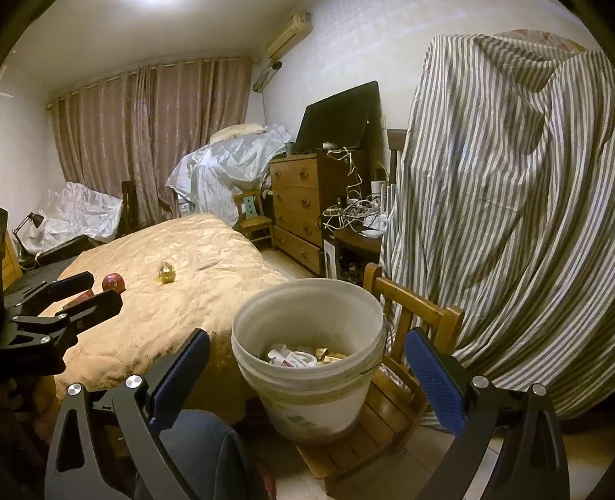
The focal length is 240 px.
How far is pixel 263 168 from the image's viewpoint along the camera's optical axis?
7.192 feet

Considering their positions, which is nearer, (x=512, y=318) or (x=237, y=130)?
(x=512, y=318)

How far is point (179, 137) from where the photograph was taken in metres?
2.349

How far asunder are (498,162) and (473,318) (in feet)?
1.443

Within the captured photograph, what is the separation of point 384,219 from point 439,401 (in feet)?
3.500

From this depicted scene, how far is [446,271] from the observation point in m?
0.642

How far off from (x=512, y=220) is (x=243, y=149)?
228.2 cm

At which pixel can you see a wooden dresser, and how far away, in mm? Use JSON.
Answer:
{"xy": [304, 208], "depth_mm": 1598}

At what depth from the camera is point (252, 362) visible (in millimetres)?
300

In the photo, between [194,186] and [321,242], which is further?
[194,186]

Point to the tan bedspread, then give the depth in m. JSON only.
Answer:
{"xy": [181, 284], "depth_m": 0.599}

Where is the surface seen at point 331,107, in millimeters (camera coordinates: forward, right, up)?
(1626, 182, 1094)

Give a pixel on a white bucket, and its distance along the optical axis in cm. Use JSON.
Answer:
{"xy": [308, 355], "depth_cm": 45.3}

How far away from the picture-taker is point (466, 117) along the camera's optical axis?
53.4cm

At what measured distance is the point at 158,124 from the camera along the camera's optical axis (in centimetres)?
215.2

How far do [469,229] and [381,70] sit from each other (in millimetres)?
1231

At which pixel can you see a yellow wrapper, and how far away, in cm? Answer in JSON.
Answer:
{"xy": [165, 273], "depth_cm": 61.7}

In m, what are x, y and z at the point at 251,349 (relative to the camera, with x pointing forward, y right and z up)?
(0.421, -0.105, -0.186)

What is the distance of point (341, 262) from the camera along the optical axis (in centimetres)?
123.5

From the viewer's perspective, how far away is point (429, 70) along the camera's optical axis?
61.5 cm

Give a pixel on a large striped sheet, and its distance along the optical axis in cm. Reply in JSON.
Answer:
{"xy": [506, 212], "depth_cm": 47.0}

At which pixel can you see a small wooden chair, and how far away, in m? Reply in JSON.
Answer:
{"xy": [391, 411], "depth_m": 0.430}

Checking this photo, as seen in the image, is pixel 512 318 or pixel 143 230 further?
pixel 143 230
